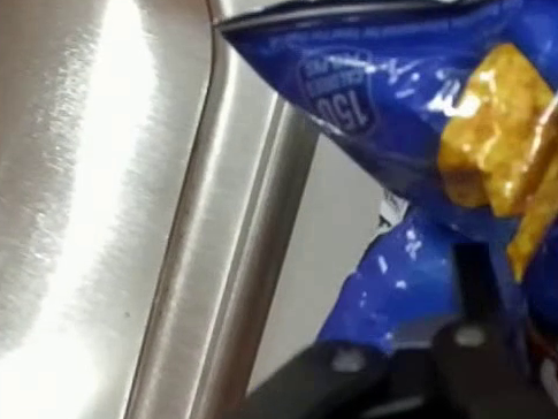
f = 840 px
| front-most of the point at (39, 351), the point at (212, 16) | The point at (212, 16). |
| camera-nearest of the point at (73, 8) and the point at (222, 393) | The point at (222, 393). |
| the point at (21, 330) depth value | 40.0 cm. |
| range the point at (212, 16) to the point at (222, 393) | 11.3 cm. |
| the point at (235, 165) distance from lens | 24.8 cm. |
